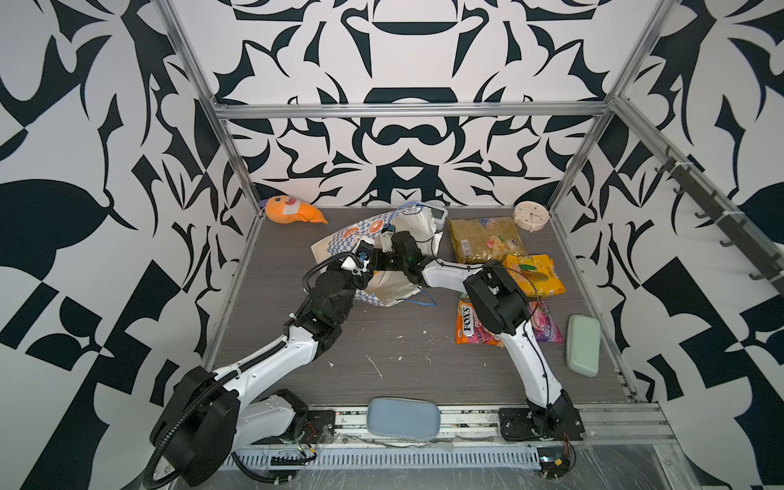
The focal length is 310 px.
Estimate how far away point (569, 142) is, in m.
1.052
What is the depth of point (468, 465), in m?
0.710
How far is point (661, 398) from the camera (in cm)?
78.1
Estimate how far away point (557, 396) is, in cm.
65.9
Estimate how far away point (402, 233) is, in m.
0.861
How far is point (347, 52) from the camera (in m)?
0.840
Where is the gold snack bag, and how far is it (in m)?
(473, 239), 1.074 m
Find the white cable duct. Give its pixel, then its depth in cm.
(277, 460), 73.5 cm
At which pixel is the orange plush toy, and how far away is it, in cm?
(279, 209), 112.4 cm
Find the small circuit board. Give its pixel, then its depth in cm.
(554, 461), 71.6 cm
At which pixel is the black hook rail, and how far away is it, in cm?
(770, 273), 51.4 cm
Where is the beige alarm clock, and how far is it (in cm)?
(530, 216), 117.2 cm
